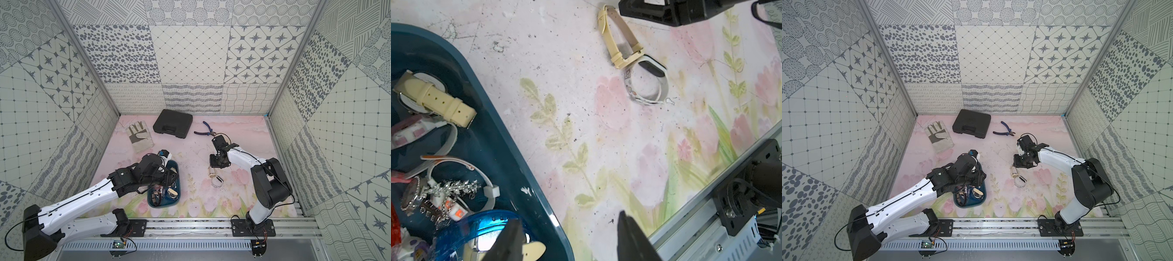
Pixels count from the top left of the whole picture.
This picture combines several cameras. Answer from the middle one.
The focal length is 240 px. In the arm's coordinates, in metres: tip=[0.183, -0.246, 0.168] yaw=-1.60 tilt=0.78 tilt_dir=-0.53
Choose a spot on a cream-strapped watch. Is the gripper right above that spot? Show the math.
Cream-strapped watch: pixel (619, 40)
Where the gripper would land: (505, 184)
Offset right in the picture ≈ 0.143 m
Offset up in the picture ≈ 0.165 m
Picture right, in the arm's axes = (cos(yaw), sin(yaw)) = (cos(-1.60), sin(-1.60)) = (-0.029, -1.000)
Picture up, in the arm's axes = (-sin(yaw), cos(yaw)) = (1.000, -0.029)
Move = offset right · picture right + offset up · picture up = 0.143 · (-0.029, -1.000) + 0.165 · (1.000, -0.029) = (0.161, -0.148) m
New position = tip + move = (0.183, -0.246) + (0.161, -0.148) = (0.344, -0.394) m
Distance to move = √(0.161² + (-0.148)²) = 0.219 m
Lined up (within 0.02 m)? 0.219 ≥ 0.02, so no
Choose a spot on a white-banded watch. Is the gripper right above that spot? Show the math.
White-banded watch: pixel (646, 80)
Where the gripper would land: (505, 184)
Offset right in the picture ≈ 0.193 m
Offset up in the picture ≈ 0.120 m
Picture right, in the arm's axes = (cos(yaw), sin(yaw)) = (cos(-1.60), sin(-1.60)) = (-0.029, -1.000)
Picture up, in the arm's axes = (-sin(yaw), cos(yaw)) = (1.000, -0.029)
Move = offset right · picture right + offset up · picture up = 0.193 · (-0.029, -1.000) + 0.120 · (1.000, -0.029) = (0.114, -0.196) m
New position = tip + move = (0.183, -0.246) + (0.114, -0.196) = (0.297, -0.442) m
Distance to move = √(0.114² + (-0.196)²) = 0.227 m
Lined up (within 0.02 m)? 0.227 ≥ 0.02, so no
